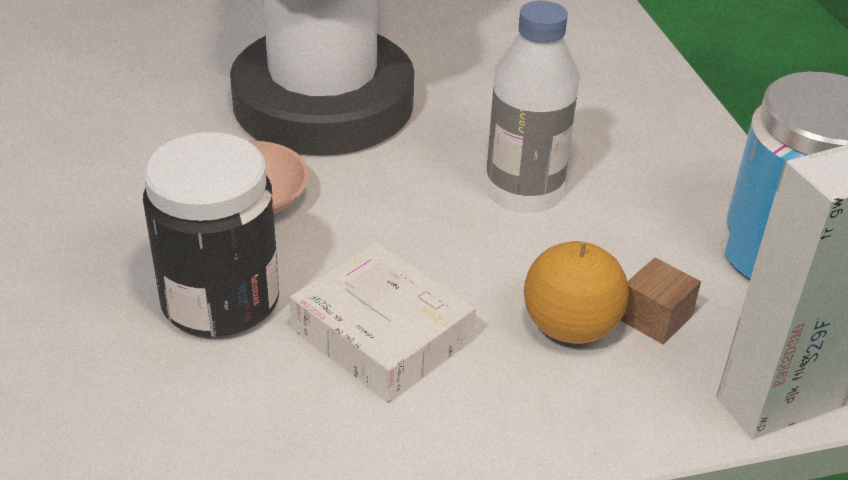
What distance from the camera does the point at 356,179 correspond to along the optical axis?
79.2 cm

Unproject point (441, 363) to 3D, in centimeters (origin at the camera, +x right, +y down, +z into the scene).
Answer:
(1.0, 7.2, 65.6)

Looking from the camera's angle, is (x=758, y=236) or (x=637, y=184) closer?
(x=758, y=236)

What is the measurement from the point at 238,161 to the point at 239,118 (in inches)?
8.22

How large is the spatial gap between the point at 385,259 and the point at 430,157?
0.497 ft

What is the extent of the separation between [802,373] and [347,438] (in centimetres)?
24.7

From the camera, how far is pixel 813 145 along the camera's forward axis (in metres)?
0.64

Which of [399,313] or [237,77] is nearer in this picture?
[399,313]

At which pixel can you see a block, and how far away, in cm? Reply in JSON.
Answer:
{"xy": [660, 300], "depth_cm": 66.2}

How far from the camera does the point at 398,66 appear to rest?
84.4 cm

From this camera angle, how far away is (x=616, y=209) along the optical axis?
2.542 feet

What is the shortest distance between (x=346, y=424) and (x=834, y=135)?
322 mm

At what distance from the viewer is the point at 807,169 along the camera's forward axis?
53.0 centimetres

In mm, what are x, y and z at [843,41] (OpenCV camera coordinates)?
(864, -409, 2304)

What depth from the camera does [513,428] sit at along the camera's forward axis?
0.62 meters

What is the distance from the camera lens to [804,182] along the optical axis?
52.6 cm

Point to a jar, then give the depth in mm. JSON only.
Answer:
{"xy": [211, 233], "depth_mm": 611}

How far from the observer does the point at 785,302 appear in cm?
56.2
